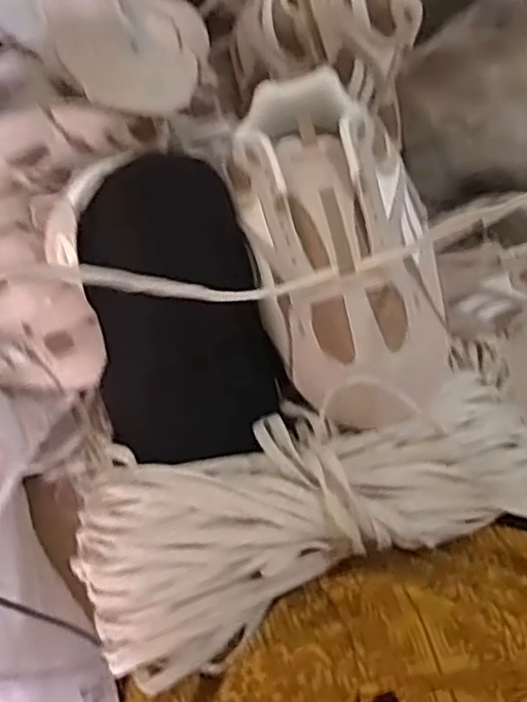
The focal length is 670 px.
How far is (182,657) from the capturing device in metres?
0.401

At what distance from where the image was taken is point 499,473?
0.412m

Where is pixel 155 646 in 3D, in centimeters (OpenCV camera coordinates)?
(-6.2, 16.9, 40.8)

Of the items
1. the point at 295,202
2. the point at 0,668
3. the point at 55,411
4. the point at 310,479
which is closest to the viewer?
the point at 310,479

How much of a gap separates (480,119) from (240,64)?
28.7 centimetres

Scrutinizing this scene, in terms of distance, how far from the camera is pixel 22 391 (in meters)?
0.741

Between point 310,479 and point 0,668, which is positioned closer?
point 310,479

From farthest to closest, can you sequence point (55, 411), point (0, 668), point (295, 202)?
point (55, 411)
point (0, 668)
point (295, 202)

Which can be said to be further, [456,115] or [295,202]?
[456,115]

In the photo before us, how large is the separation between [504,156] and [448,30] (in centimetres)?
15.8

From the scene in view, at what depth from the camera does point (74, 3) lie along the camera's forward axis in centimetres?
66.3

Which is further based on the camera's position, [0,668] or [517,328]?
[517,328]

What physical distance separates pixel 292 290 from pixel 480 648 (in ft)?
0.775

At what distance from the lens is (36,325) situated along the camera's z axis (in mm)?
686

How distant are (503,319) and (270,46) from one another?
1.359ft

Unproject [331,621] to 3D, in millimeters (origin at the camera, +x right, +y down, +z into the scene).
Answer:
(40, 155, 402)

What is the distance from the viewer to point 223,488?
409 millimetres

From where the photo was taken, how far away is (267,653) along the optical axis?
384 millimetres

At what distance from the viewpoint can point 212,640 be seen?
0.400 m

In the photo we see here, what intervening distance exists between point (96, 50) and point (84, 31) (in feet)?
0.073

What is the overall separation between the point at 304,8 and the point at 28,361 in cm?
45.2

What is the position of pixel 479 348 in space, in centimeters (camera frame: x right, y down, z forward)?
(24.1, -0.4, 74.6)

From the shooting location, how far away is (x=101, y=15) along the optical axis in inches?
26.78
